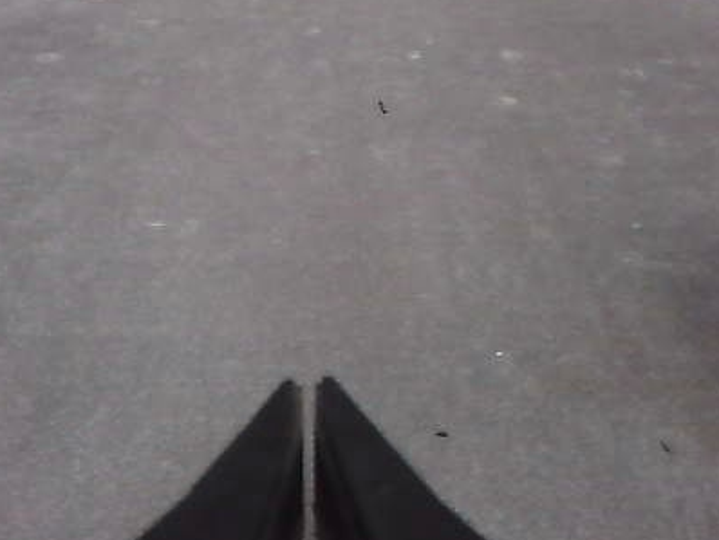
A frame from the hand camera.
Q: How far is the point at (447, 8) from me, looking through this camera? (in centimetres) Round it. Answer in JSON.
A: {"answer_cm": 62}
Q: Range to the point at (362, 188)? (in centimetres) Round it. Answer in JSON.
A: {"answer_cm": 40}
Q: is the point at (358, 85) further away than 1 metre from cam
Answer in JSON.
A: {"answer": false}
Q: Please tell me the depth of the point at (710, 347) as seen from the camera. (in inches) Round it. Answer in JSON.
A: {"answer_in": 13}
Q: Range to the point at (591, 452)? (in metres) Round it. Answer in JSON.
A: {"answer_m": 0.28}
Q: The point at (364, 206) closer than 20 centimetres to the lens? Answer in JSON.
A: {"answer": false}
